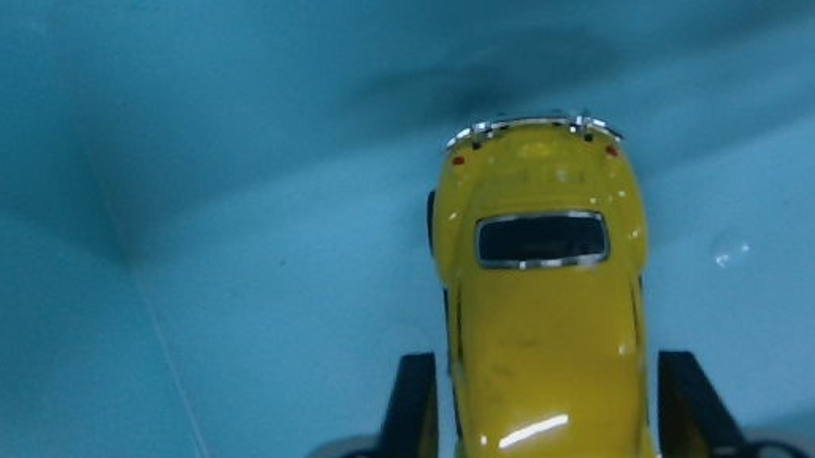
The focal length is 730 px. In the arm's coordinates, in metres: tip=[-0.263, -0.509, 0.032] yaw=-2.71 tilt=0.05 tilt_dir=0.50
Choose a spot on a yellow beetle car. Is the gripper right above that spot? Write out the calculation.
Yellow beetle car: pixel (544, 303)
Where the gripper would land: (547, 398)
Gap right in the picture ~ 0.000 m
Gap up in the picture ~ 0.029 m
Picture right, in the arm's axes = (cos(yaw), sin(yaw)) = (cos(-2.71), sin(-2.71)) = (-0.908, -0.418)
Picture up, in the arm's axes = (-sin(yaw), cos(yaw)) = (0.418, -0.908)
Move = gap right * picture right + gap up * picture up = 0.000 * (-0.908, -0.418) + 0.029 * (0.418, -0.908) = (0.012, -0.026) m
New position = tip + move = (-0.263, -0.509) + (0.012, -0.026) = (-0.251, -0.535) m
Length of the move = sqrt(0.012**2 + (-0.026)**2) = 0.029 m
Lined up (within 0.02 m)? 0.029 >= 0.02, so no
